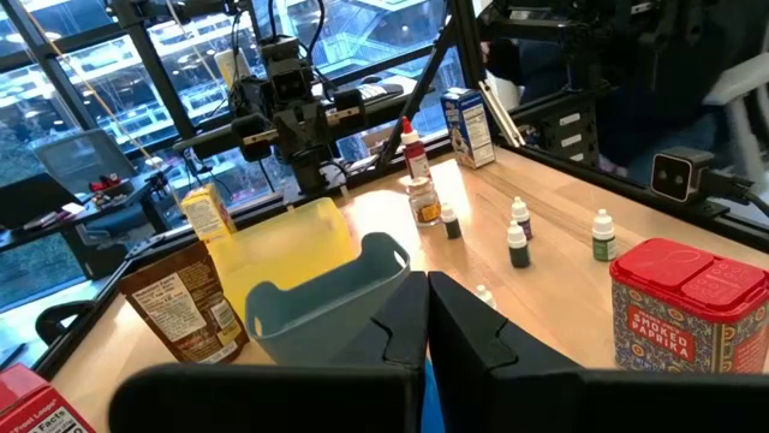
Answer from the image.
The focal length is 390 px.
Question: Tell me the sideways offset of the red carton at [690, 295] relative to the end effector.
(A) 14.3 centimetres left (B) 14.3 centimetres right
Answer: (B) 14.3 centimetres right

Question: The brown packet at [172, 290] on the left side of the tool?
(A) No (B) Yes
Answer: (B) Yes

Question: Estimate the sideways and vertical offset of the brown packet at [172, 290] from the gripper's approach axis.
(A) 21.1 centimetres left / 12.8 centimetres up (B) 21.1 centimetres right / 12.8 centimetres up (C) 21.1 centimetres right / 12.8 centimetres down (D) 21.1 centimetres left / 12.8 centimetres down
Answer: (D) 21.1 centimetres left / 12.8 centimetres down

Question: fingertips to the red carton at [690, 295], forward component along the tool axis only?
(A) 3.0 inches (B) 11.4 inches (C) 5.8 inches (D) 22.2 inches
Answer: (A) 3.0 inches

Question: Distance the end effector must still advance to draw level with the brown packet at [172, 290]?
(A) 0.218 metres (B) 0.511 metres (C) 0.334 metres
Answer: (A) 0.218 metres

